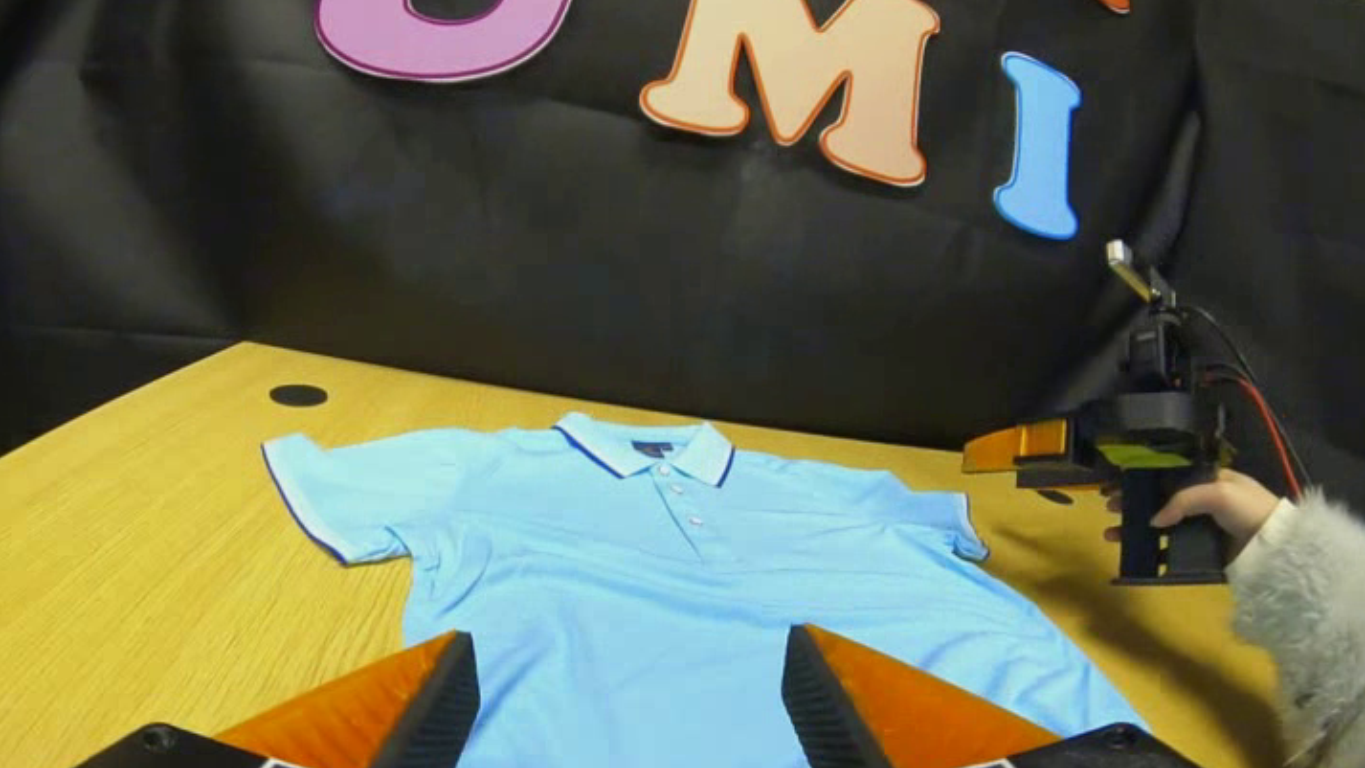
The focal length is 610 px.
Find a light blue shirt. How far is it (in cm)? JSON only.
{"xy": [634, 575], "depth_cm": 33.4}
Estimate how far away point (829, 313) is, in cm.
63.9
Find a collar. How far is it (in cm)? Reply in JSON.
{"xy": [703, 460], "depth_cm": 52.9}
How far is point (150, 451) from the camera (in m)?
0.317
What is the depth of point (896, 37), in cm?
54.1
